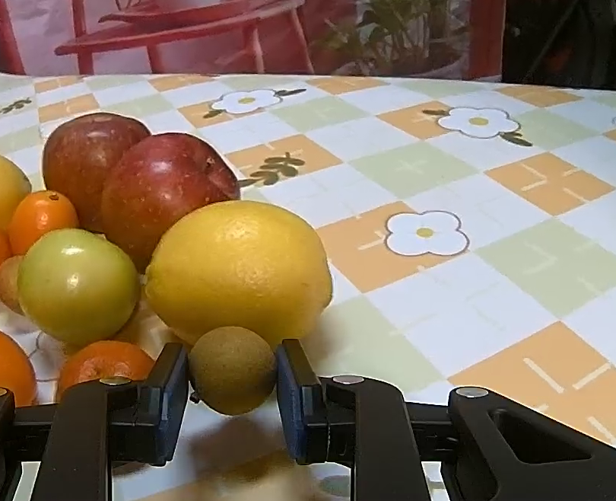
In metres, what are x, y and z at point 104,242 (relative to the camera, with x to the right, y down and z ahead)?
(-0.077, -0.003, 0.206)

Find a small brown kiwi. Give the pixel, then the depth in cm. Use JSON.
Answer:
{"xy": [233, 369], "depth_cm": 13.5}

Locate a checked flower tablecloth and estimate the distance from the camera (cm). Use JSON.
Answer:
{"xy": [525, 238], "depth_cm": 25.1}

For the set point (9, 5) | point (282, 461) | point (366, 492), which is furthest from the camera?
point (9, 5)

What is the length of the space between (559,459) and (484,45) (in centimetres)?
128.8

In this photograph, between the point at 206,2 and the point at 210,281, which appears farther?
the point at 206,2

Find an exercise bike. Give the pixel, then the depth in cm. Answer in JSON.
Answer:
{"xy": [592, 4], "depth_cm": 102.7}

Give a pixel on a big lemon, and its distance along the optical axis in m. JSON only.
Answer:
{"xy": [239, 272], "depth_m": 0.176}

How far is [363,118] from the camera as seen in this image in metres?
0.39

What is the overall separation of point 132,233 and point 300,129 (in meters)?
0.19

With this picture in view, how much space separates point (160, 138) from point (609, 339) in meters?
0.20

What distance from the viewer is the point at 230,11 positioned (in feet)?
3.13

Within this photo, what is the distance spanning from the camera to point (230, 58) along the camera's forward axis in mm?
1000

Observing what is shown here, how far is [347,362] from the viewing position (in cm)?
19.9

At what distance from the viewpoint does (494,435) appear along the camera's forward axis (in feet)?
0.26

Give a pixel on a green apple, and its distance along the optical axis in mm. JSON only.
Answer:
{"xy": [76, 288], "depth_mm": 193}

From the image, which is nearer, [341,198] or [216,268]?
[216,268]

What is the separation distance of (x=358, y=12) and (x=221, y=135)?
0.80 m

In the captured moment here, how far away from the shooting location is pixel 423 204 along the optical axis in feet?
0.93

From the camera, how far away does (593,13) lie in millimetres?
1033

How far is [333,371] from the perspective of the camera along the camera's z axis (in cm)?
19.6

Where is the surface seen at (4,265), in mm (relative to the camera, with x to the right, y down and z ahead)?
(-132, 8, 223)
